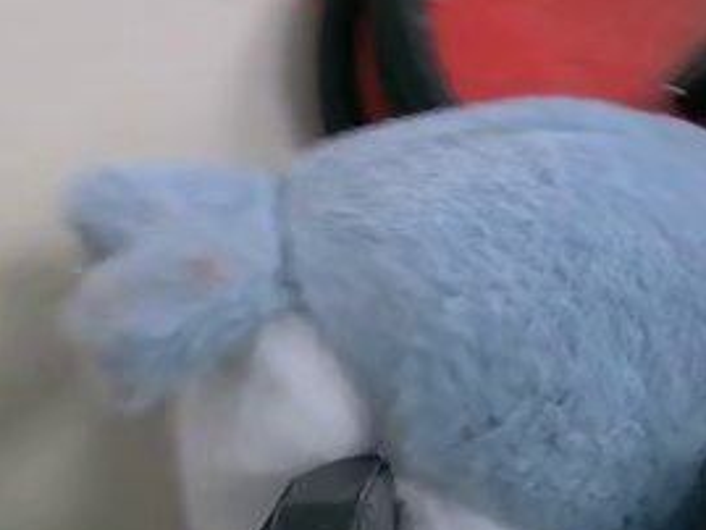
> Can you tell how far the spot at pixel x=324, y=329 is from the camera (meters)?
0.098 meters
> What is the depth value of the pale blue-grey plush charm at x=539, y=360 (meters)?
0.093 meters
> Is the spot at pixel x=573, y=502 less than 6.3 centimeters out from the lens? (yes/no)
no
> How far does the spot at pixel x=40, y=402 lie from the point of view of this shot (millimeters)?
131 millimeters
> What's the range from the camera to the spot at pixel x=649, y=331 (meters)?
0.095 meters
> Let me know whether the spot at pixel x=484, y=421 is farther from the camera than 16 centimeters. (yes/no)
no
